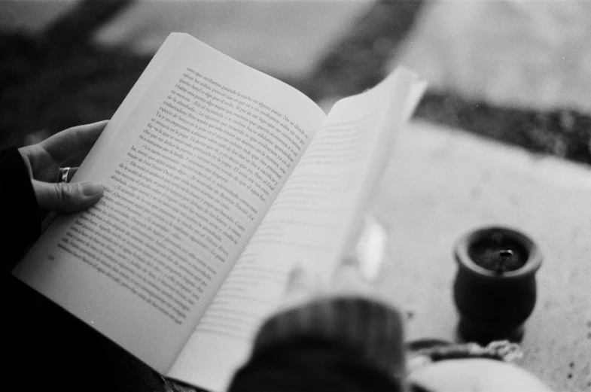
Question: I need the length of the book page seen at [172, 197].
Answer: I'd put the book page seen at [172, 197] at 21.2cm.

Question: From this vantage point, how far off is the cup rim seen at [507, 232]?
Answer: 67.7cm.

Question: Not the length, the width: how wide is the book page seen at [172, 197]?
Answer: Close to 12.7cm.

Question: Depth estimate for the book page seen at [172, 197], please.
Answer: I'd say 58.7cm.

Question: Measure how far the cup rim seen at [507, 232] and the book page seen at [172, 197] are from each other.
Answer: I'd say 27.6cm.

